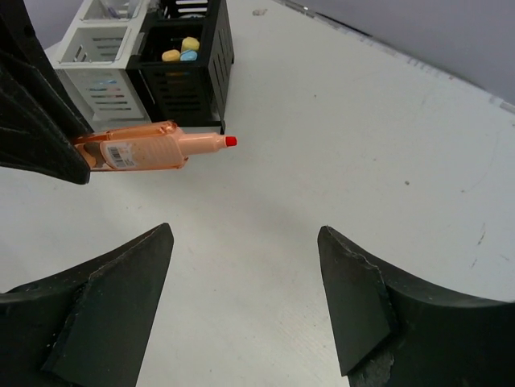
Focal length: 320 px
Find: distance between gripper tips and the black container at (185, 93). Around 345 mm to the black container at (185, 93).
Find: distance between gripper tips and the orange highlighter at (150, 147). Around 72 mm to the orange highlighter at (150, 147).
